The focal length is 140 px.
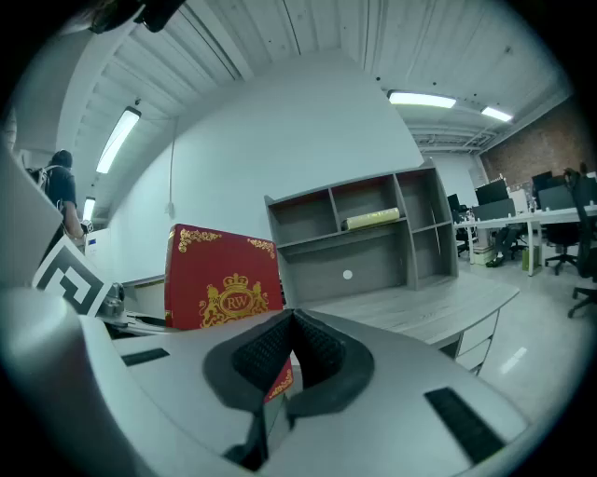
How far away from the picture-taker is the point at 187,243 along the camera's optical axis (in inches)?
5.54

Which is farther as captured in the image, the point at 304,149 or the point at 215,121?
the point at 215,121

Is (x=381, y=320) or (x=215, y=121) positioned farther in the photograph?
(x=215, y=121)

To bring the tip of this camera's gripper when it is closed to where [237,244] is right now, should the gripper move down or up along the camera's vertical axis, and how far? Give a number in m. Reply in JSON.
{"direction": "up", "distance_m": 0.045}

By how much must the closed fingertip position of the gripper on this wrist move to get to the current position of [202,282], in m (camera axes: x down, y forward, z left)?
(0.000, 0.041, 0.107)

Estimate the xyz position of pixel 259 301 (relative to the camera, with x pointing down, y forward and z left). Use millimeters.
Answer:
(96, 202, 58)

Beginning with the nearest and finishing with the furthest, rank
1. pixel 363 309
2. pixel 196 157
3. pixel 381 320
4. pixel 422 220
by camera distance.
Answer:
1. pixel 381 320
2. pixel 363 309
3. pixel 422 220
4. pixel 196 157

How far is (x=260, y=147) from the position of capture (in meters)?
0.820

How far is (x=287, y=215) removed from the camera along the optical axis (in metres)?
0.768

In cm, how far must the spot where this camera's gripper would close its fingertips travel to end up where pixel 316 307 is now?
59.3

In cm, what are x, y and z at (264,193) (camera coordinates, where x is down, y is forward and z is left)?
(-27.2, 80.6, 19.9)

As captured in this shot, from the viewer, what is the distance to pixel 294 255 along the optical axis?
0.764 m

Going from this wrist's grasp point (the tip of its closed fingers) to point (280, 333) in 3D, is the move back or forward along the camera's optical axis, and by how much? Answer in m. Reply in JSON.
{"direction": "back", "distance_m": 0.020}

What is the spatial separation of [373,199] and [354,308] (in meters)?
0.532

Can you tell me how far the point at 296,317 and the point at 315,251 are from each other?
64.6 cm

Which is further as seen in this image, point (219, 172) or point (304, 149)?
point (219, 172)

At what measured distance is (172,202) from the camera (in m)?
1.021

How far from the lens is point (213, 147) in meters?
0.920

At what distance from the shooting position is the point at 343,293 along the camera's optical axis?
0.701m

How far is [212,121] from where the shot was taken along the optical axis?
0.945 metres

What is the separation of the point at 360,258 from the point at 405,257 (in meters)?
0.222

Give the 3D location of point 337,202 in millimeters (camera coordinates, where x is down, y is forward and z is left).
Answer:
(-189, 706, -205)

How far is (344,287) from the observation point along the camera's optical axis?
70.1 cm

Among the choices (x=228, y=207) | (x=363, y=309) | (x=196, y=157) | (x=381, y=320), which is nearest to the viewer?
(x=381, y=320)

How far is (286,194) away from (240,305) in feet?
2.265

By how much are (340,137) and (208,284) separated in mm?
930

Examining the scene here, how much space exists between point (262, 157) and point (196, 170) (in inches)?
25.03
